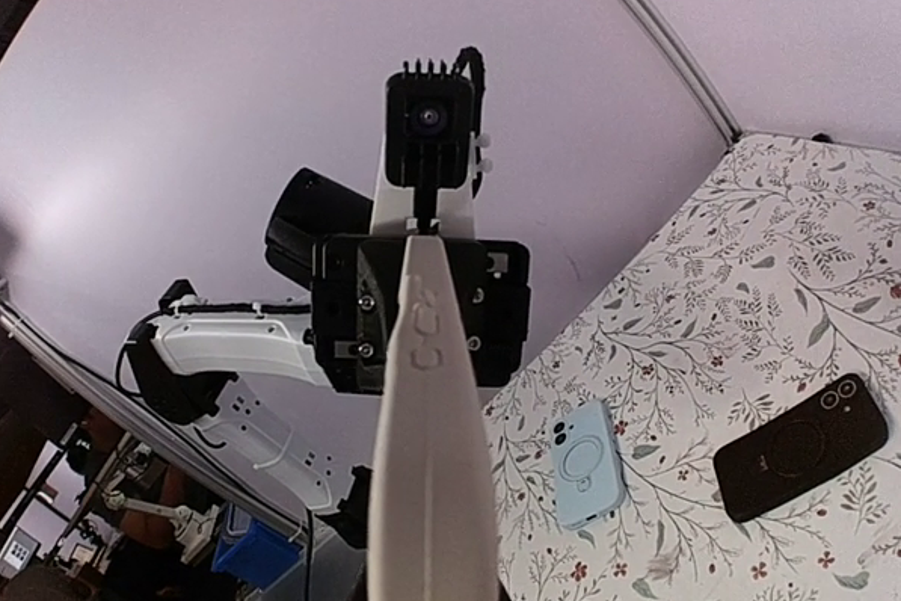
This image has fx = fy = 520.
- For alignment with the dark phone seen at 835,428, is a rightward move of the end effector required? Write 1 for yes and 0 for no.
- 1
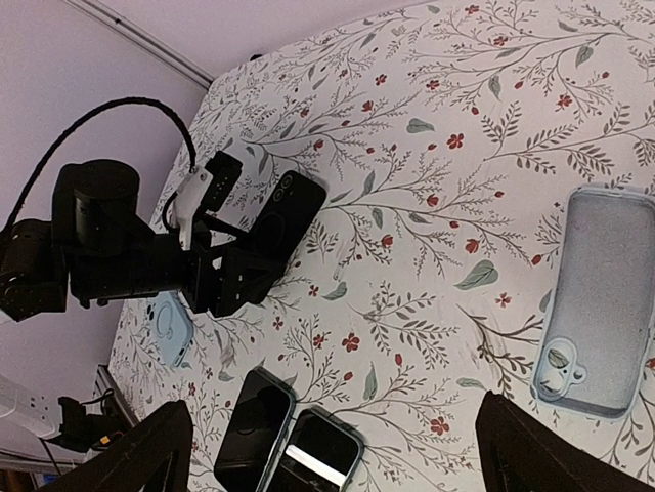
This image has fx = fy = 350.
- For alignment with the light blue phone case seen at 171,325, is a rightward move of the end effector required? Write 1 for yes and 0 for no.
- 0
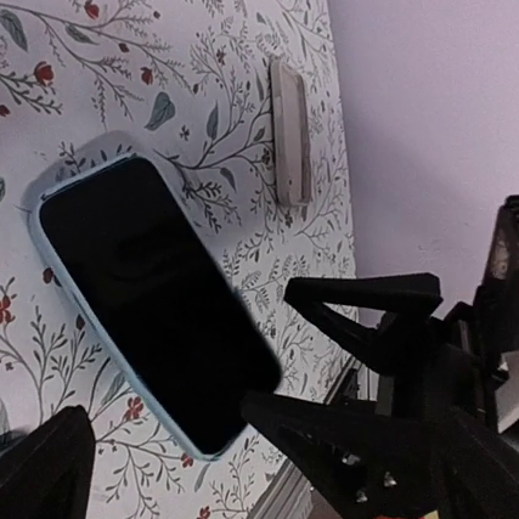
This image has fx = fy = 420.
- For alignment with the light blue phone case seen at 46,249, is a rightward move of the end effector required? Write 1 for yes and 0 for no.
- 0
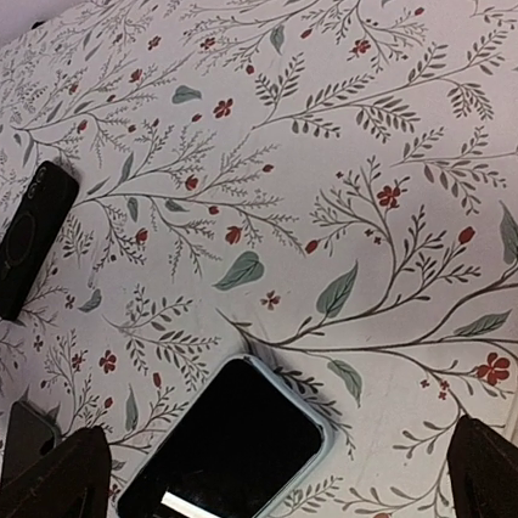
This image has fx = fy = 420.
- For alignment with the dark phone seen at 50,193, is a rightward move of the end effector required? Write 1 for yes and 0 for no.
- 0
